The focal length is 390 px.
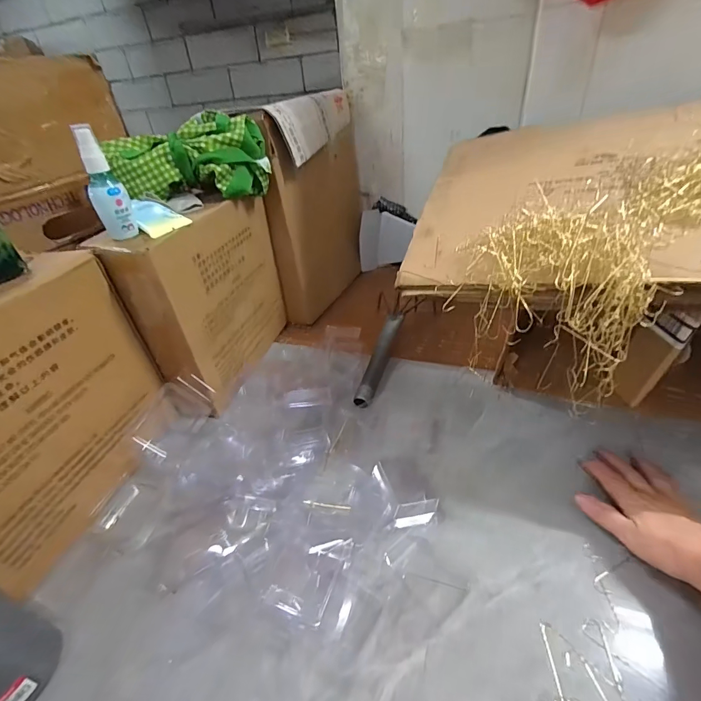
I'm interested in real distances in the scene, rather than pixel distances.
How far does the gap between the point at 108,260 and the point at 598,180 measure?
1.894 ft

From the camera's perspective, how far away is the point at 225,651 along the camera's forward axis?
355 mm

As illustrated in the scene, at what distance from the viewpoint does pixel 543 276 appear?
373mm

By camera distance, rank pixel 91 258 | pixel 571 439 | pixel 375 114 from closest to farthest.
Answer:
1. pixel 91 258
2. pixel 571 439
3. pixel 375 114

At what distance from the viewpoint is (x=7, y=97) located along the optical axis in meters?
0.549

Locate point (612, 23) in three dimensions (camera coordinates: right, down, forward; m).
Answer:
(0.381, -0.475, 0.564)

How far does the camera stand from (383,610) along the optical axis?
36.8cm

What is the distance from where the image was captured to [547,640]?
13.31 inches

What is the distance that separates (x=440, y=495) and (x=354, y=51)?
0.868 meters

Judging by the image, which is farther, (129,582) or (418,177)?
(418,177)

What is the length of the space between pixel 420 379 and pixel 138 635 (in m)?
0.459

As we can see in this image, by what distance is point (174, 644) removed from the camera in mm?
365

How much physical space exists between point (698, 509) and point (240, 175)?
0.706 meters

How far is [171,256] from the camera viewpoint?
47.7 cm

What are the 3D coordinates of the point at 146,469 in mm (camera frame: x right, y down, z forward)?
(-280, 164, 534)

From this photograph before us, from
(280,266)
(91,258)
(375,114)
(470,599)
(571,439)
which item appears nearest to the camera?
(470,599)

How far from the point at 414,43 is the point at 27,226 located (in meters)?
0.756

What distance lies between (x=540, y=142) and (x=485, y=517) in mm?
499

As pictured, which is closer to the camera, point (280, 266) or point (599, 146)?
point (599, 146)

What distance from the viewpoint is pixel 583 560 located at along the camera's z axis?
389 millimetres

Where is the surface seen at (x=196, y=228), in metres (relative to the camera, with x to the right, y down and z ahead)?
(-0.203, -0.161, 0.512)

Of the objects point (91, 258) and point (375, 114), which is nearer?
point (91, 258)

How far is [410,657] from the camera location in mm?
338
